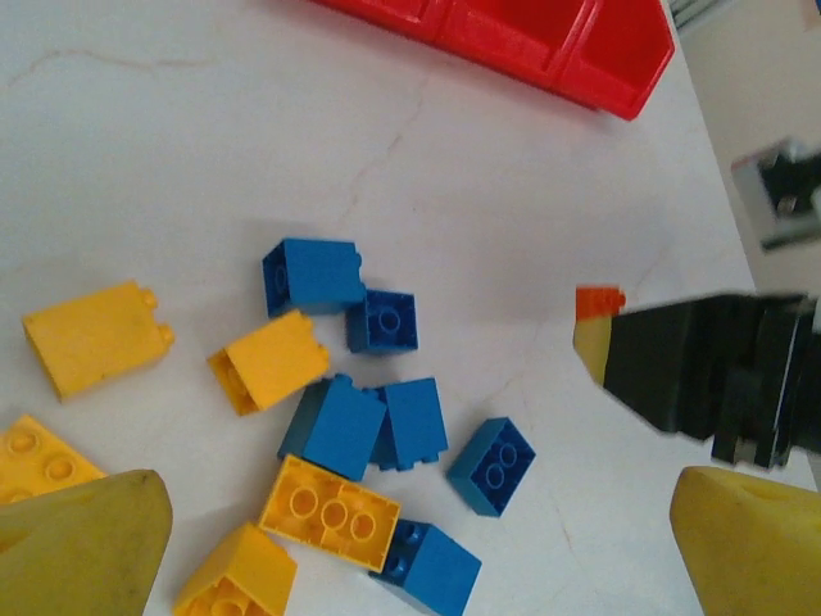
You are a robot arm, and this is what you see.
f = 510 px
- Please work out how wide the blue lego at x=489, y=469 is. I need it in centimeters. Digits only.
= 3.7
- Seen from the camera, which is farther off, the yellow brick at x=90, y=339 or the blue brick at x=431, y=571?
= blue brick
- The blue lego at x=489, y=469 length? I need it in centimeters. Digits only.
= 5.2
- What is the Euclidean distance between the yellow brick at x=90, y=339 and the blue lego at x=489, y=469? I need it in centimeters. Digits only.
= 20.6
